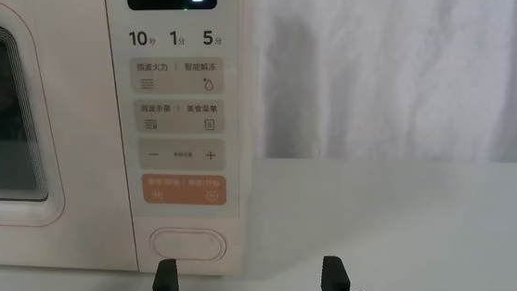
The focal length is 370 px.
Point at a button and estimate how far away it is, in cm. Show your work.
Location: (187, 244)
Edge pixels: (149, 244), (226, 244)
Apparent size = 226 - 149 = 77 px
Real size ≈ 5.8 cm
Distance = focal length * real size / apparent size = 370 * 5.8 / 77 = 27.9 cm
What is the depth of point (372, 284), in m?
0.296
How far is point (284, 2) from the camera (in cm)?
53.9
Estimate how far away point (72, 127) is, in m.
0.246
